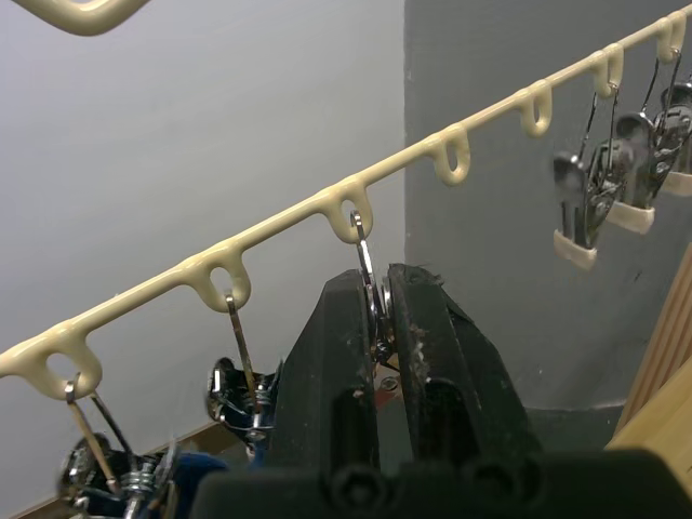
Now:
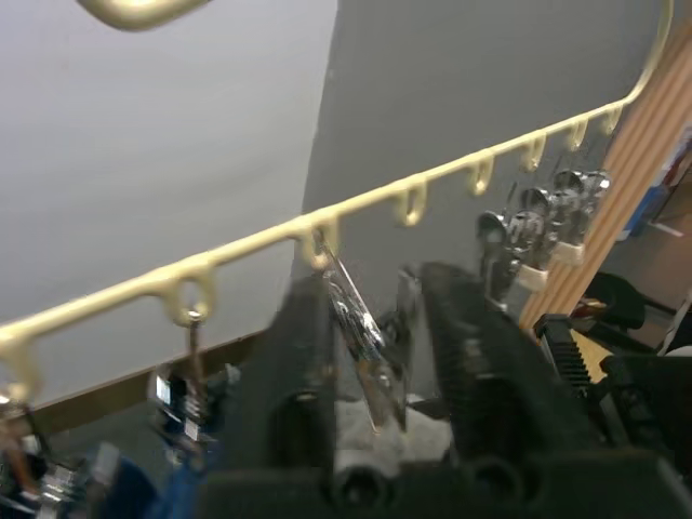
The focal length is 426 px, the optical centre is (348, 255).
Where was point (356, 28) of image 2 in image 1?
[424, 25]
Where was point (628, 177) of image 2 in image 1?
out of view
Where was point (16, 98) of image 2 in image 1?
[145, 169]
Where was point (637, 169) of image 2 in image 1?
out of view
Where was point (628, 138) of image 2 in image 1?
out of view
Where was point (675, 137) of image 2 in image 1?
out of view
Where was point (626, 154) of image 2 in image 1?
out of view
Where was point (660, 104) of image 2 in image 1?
out of view
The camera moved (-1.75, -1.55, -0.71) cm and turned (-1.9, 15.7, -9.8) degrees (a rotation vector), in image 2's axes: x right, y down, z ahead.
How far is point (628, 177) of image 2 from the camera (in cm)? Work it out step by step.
Match in image 1: out of view, so can't triangulate
Estimated depth ≈ 38.5 cm
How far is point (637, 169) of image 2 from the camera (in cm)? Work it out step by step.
Match in image 1: out of view, so can't triangulate
Estimated depth ≈ 37.9 cm
